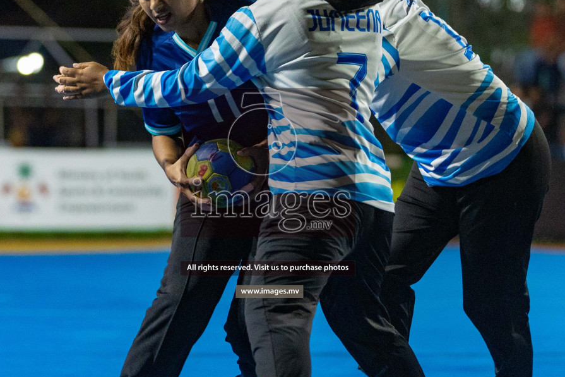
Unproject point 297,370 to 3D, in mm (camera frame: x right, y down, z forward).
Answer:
(46, 552, 7066)

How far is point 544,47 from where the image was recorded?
1369 inches

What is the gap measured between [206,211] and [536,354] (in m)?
6.71

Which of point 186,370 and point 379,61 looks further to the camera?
point 186,370

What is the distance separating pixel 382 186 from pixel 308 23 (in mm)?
729

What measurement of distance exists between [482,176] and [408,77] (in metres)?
0.56

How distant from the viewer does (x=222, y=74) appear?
23.2 feet

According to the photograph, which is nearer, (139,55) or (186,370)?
(139,55)

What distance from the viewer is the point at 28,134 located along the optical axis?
38351 mm

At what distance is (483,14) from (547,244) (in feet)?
20.1

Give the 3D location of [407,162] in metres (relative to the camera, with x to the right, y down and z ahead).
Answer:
(2.15, -0.44, 40.08)

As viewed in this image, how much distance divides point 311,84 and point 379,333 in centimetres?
103

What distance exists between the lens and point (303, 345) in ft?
23.5

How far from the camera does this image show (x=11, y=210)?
34.0m

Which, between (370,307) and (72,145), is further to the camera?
(72,145)

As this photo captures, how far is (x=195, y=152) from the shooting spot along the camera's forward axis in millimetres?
7932

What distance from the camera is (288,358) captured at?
706 centimetres

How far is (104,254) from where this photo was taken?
1216 inches

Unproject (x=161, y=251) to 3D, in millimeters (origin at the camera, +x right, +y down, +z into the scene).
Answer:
(-1665, 867, 32207)

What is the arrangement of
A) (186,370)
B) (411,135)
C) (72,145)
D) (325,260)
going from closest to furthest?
(325,260) → (411,135) → (186,370) → (72,145)

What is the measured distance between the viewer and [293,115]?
722cm

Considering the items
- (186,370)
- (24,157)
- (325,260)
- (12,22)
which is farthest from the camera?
(12,22)

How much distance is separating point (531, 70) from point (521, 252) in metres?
25.7
